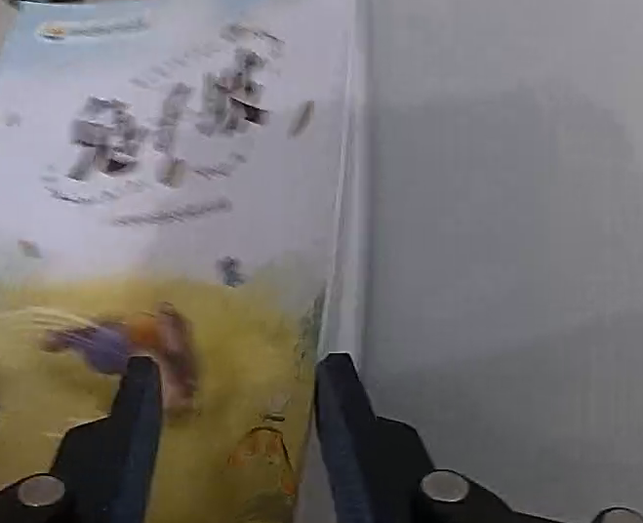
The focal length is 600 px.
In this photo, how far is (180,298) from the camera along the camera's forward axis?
6.97 inches

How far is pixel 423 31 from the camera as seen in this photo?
15.1 centimetres

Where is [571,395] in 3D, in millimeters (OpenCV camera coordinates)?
(49, 26, 108)

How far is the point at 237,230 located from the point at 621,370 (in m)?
0.113

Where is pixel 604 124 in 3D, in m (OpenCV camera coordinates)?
(0.059, -0.027, 0.112)

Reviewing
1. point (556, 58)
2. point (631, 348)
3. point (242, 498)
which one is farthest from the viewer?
point (242, 498)

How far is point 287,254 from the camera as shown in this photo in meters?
0.162

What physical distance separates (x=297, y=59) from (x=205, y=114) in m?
0.038

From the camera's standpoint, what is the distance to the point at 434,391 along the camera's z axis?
0.131m

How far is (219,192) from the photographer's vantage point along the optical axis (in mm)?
182

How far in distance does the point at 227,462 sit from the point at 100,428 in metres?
0.063

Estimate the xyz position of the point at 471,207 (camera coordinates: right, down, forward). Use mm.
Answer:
(34, -12, 133)

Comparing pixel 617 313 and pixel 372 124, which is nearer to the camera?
pixel 617 313

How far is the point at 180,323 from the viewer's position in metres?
0.174

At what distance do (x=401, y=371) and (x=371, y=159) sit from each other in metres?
0.056

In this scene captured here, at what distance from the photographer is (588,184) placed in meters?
0.113

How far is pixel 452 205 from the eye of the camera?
13.7 cm

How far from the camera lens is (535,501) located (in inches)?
4.28

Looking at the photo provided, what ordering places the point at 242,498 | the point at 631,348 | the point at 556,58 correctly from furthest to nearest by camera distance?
the point at 242,498
the point at 556,58
the point at 631,348

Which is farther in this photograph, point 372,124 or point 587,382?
point 372,124

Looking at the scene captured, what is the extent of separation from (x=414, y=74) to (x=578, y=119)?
50 millimetres

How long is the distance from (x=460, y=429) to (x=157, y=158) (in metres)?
0.135
